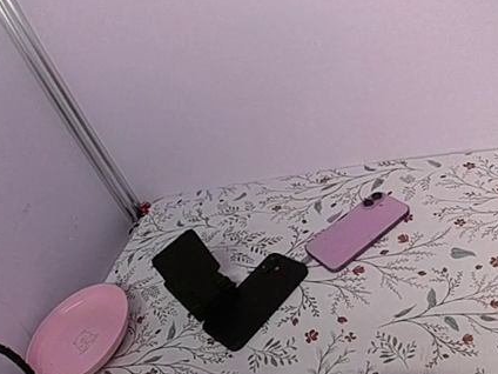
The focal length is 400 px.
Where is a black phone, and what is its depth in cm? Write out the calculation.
Pixel: (271, 282)
Edges: (217, 340), (293, 260)
Span in the image = √((293 - 217)² + (340 - 260)²) = 110 px
Real span ≈ 14.6 cm
Distance = focal length × real span / span in the image = 400 × 14.6 / 110 = 53.1 cm
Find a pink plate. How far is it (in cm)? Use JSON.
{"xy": [81, 334], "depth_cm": 58.9}
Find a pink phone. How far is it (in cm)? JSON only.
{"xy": [348, 238], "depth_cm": 51.6}
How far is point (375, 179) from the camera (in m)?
0.59
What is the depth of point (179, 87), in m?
0.64
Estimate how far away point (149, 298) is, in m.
0.60
